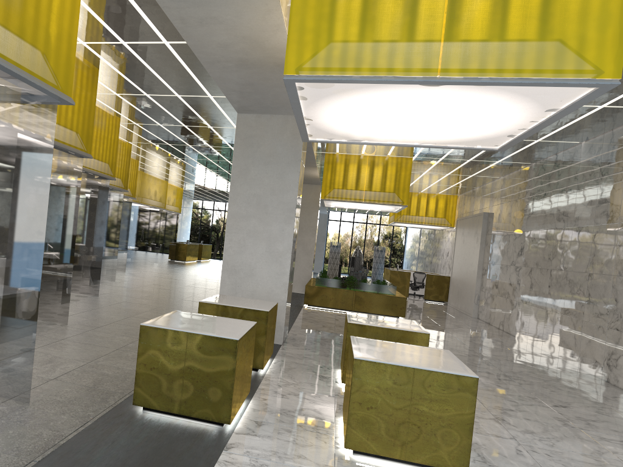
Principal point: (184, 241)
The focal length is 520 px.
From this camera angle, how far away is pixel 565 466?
20.8 ft

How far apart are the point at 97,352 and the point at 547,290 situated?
13.6 meters

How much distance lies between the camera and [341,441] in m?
6.40

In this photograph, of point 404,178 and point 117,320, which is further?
point 404,178

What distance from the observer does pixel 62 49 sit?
6.33 metres

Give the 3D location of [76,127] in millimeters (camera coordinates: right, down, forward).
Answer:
(-2333, -2438, 11157)

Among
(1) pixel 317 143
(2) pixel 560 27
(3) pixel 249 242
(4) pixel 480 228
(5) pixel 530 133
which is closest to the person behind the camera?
(2) pixel 560 27

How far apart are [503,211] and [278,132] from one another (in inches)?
514

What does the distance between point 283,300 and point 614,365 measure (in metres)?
7.31

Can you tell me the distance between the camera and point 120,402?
22.9ft

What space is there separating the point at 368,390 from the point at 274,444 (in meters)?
1.27

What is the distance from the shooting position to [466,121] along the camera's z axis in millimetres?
6641

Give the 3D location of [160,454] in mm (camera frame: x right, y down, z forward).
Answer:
(-268, 2265, 5516)

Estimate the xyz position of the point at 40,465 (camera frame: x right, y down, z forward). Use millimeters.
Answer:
(-1402, 2158, 4997)

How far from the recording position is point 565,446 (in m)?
7.09

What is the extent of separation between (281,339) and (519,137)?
6.67 metres

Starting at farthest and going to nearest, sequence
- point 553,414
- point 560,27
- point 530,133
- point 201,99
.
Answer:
point 201,99 > point 553,414 > point 530,133 > point 560,27

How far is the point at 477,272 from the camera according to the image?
73.2 feet

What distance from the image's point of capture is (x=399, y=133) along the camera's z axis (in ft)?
25.1

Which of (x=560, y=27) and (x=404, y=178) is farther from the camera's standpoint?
(x=404, y=178)

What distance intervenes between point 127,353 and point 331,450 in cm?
464

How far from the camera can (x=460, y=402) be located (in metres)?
5.61

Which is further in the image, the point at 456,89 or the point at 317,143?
the point at 317,143
